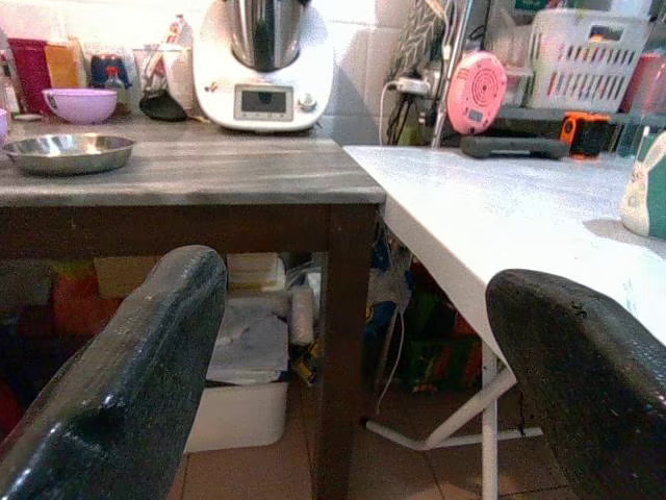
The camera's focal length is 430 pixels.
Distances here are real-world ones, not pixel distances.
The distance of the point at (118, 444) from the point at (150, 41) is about 119.0 cm.
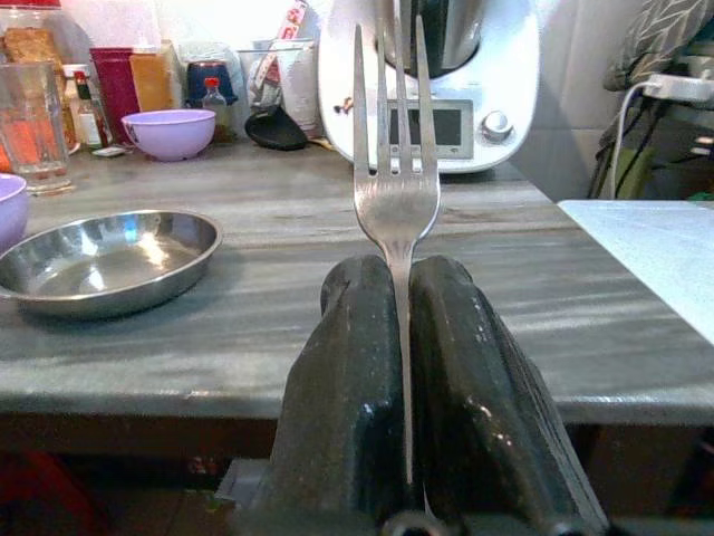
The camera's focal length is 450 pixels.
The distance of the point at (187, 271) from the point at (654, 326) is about 31.1 cm.
